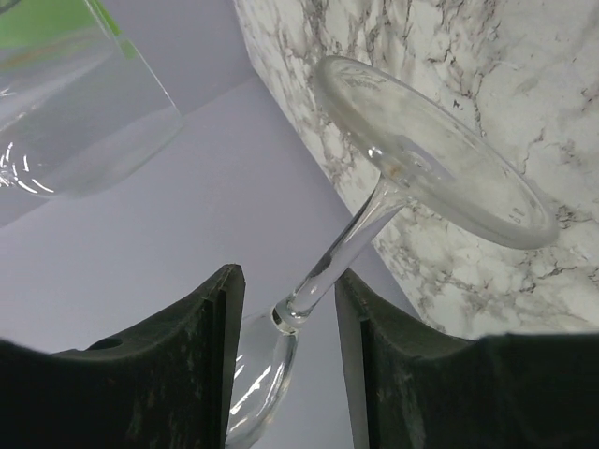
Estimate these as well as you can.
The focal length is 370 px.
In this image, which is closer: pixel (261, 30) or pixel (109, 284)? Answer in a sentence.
Comparing pixel (261, 30) with pixel (109, 284), the nearer to the camera is pixel (261, 30).
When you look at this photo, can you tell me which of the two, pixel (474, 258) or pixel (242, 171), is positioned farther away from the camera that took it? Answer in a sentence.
Comparing how far pixel (474, 258) and pixel (242, 171) are from the camera, the farther is pixel (242, 171).
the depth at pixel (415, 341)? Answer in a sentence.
The z-distance from the camera to pixel (415, 341) is 7.3 cm.
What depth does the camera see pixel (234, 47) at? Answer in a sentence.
The estimated depth of pixel (234, 47) from the camera is 80.6 cm.
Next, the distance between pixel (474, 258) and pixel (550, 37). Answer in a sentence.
The distance from pixel (474, 258) to pixel (550, 37) is 23.1 cm.
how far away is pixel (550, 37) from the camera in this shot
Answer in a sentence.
Pixel (550, 37) appears at a camera distance of 16.2 cm.
